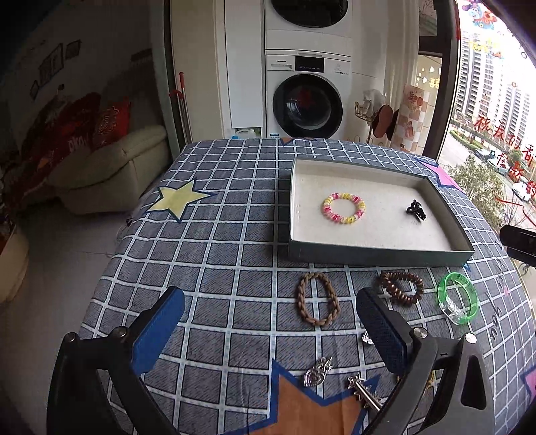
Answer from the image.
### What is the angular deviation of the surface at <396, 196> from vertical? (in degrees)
89

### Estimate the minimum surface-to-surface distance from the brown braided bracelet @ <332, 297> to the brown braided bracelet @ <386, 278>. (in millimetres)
55

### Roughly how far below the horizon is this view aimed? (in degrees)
42

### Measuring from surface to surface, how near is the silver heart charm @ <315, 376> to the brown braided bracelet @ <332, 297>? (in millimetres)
33

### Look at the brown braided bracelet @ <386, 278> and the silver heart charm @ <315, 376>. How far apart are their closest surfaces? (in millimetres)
95

